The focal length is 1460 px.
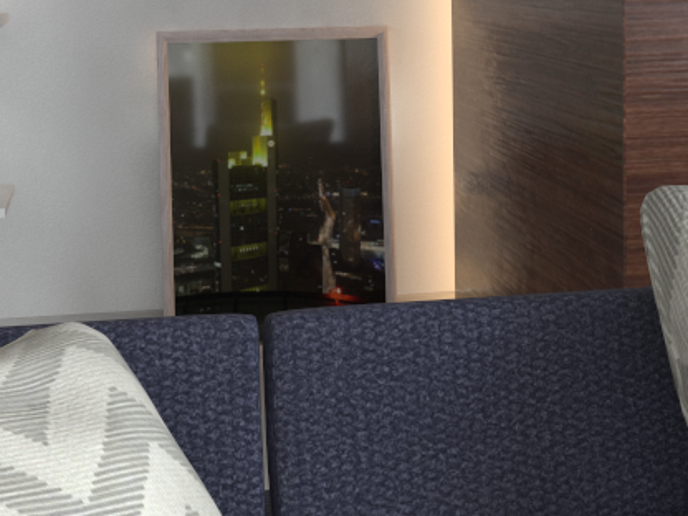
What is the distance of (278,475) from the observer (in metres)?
1.06

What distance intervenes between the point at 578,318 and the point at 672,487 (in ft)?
0.45

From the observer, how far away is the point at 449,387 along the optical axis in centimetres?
108

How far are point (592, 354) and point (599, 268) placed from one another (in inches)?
45.2

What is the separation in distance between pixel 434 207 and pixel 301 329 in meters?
2.22

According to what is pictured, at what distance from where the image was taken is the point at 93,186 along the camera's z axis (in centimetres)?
313

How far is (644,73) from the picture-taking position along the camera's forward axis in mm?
2061

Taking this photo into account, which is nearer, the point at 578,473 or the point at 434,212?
the point at 578,473

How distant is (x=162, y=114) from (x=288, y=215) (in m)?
0.35

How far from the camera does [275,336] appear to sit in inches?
41.8

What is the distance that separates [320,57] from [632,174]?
3.91 ft

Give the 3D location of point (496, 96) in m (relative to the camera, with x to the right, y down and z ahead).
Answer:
(0.29, -0.30, 2.74)

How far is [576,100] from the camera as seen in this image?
227cm

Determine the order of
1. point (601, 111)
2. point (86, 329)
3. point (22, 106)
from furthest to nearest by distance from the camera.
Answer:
point (22, 106)
point (601, 111)
point (86, 329)

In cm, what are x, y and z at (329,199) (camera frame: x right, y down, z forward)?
(-3, -13, 318)

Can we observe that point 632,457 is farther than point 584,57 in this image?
No

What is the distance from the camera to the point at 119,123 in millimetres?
3111

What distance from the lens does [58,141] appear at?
3097 mm

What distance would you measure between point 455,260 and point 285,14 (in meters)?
0.64

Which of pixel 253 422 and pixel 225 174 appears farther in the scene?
pixel 225 174

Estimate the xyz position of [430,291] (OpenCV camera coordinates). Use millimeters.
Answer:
(194, 73, 3299)

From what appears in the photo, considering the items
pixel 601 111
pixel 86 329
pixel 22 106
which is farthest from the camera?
pixel 22 106

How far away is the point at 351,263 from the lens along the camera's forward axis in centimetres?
320
